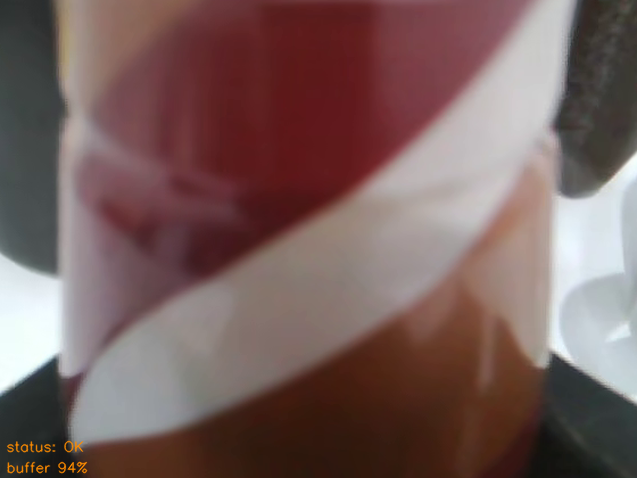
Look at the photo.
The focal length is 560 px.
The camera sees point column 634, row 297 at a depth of 17 centimetres.
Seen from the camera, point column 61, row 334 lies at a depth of 15 centimetres.
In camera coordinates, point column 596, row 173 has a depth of 19 centimetres.
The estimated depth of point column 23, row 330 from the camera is 15 centimetres.
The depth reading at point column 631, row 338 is 16 centimetres.
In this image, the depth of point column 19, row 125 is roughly 13 centimetres.
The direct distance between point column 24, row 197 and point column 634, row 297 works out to 17 centimetres.
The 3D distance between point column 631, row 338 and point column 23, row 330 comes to 16 centimetres.
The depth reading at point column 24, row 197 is 14 centimetres.
